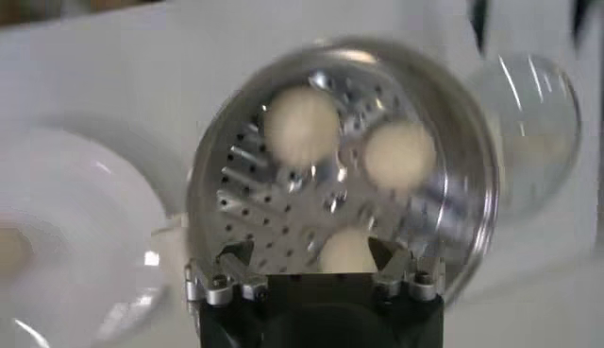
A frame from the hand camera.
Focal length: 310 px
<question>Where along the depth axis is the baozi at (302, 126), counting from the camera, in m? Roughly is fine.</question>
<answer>Maybe 0.29 metres.</answer>
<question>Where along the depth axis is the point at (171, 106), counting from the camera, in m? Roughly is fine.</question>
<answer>Maybe 0.43 metres.</answer>
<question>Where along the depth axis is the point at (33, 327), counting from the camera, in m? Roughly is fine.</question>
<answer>Maybe 0.44 metres.</answer>
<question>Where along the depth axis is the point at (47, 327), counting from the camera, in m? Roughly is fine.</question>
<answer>Maybe 0.45 metres.</answer>
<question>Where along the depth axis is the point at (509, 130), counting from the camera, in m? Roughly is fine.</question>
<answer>Maybe 0.55 metres.</answer>
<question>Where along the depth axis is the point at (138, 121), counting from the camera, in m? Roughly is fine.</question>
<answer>Maybe 0.42 metres.</answer>
